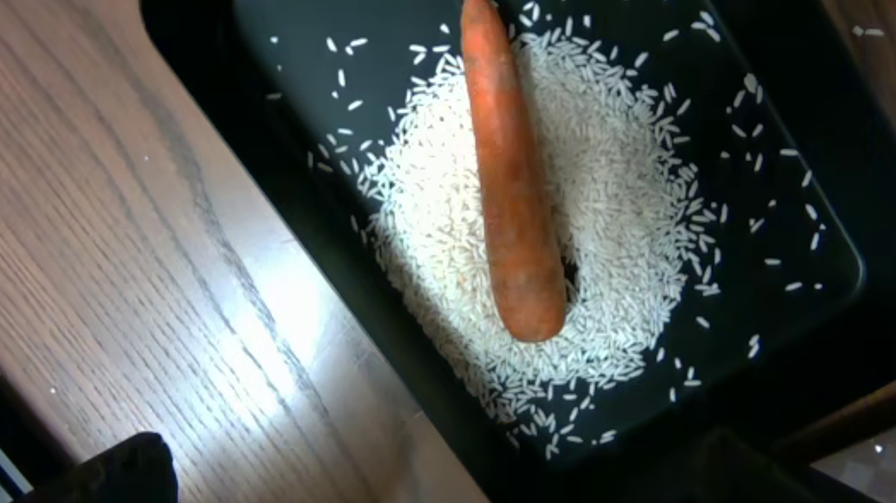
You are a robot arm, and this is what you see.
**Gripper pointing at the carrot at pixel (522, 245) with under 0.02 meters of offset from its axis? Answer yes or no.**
No

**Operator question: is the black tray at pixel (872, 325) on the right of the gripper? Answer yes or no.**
Yes

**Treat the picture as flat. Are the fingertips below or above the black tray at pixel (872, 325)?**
Below

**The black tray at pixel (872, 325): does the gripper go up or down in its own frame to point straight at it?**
Down

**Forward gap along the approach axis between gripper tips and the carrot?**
0.118 meters

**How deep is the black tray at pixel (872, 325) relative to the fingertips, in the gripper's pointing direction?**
0.115 meters

